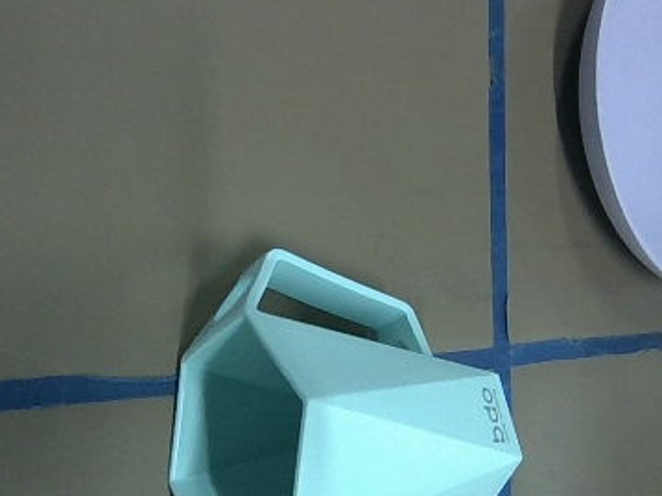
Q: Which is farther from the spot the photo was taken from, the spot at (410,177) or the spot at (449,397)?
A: spot at (410,177)
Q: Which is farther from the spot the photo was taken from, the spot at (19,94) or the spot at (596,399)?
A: spot at (596,399)
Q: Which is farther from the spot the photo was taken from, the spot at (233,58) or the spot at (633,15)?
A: spot at (633,15)
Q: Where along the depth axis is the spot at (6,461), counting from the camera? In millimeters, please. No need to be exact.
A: 263
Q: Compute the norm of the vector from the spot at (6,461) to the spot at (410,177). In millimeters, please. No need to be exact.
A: 195
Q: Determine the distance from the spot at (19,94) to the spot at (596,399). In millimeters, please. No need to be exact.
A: 305
